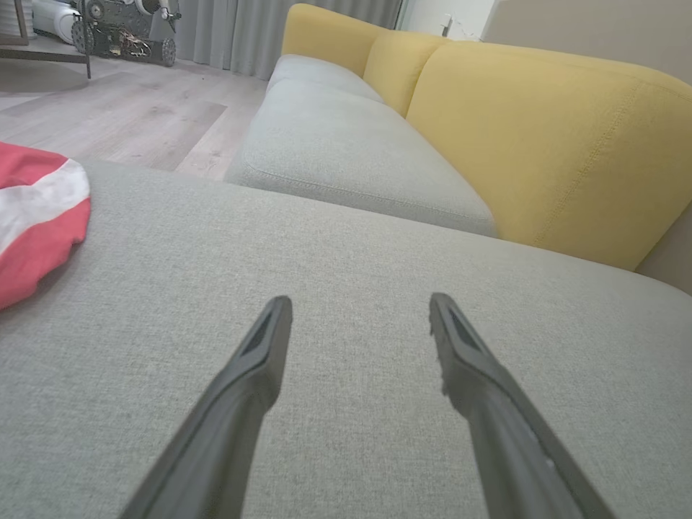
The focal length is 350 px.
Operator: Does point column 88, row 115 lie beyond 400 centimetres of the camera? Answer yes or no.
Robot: No.
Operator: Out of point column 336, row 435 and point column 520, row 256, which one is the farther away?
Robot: Point column 520, row 256.
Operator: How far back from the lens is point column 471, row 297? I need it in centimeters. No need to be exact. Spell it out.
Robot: Thirty-four centimetres.
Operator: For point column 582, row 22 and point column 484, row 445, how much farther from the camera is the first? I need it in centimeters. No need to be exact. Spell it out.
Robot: One hundred one centimetres.
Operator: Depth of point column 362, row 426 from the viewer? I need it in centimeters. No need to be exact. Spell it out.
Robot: Twenty-one centimetres.
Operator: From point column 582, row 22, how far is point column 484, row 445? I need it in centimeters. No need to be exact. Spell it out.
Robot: One hundred forty-seven centimetres.
